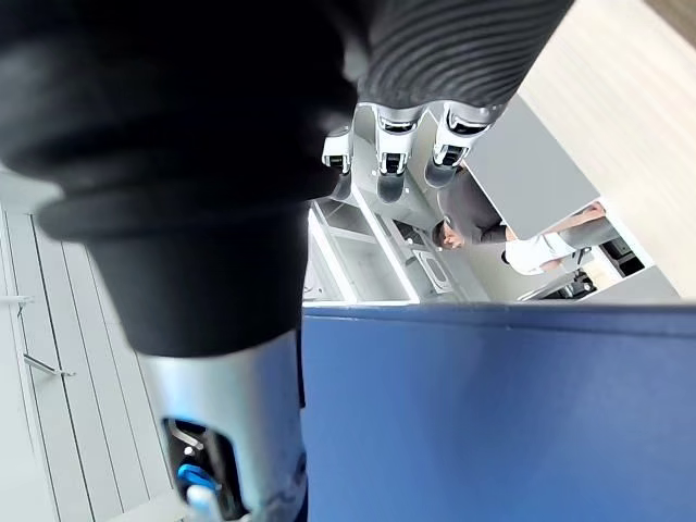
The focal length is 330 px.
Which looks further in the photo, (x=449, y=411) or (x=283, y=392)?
(x=449, y=411)

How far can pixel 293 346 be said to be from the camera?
0.236 ft

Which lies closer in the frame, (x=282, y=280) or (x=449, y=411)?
(x=282, y=280)

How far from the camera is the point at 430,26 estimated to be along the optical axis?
69 millimetres

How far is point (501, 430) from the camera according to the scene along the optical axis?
0.097 m

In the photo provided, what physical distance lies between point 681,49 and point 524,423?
0.589 ft

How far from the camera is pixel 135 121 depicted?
0.046 m

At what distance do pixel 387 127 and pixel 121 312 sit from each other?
11.7cm

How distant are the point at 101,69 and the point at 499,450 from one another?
12.7 centimetres

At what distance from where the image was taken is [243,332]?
6.4 centimetres

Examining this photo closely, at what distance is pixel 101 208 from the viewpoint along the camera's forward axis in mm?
49

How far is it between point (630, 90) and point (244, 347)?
0.229 m

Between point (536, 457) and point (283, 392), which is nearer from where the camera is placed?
point (283, 392)

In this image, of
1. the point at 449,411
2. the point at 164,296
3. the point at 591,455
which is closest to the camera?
the point at 164,296

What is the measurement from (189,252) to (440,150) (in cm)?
12.9

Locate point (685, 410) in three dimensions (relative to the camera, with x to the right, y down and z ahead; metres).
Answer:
(0.073, 0.029, 0.066)

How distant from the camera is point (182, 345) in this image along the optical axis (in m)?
0.062

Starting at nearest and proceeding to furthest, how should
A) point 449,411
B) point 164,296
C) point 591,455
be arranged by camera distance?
point 164,296 < point 591,455 < point 449,411

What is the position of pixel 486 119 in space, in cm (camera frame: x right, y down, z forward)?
(4.9, -5.1, 10.8)

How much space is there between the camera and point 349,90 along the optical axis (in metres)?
0.063

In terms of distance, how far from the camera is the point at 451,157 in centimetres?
15.5

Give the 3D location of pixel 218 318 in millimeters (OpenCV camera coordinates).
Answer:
(-23, 8, 61)
